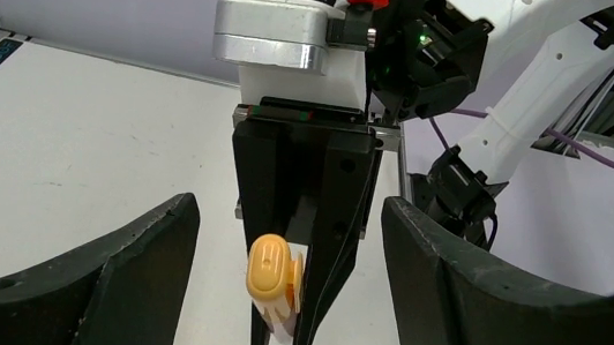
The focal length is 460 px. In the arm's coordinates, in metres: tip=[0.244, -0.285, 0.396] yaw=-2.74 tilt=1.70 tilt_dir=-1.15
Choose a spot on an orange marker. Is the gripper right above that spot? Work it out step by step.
Orange marker: pixel (275, 274)
Spot straight below the gripper: (280, 234)
Error right in the image ≈ -0.001 m
Error up in the image ≈ -0.016 m
Image right, in the arm's axes = (cos(yaw), sin(yaw)) = (cos(-2.74), sin(-2.74)) = (-0.920, -0.391)
Image up, in the arm's axes = (-sin(yaw), cos(yaw)) = (0.391, -0.920)
Move = error right * image right + error up * image up = -0.001 * (-0.920, -0.391) + (-0.016) * (0.391, -0.920) = (-0.005, 0.015) m
Target = tip + move = (0.244, -0.285) + (-0.005, 0.015) = (0.239, -0.270) m
Length of the move = sqrt((-0.005)^2 + 0.015^2) = 0.016 m
Lined up (within 0.02 m)? 0.016 < 0.02, so yes
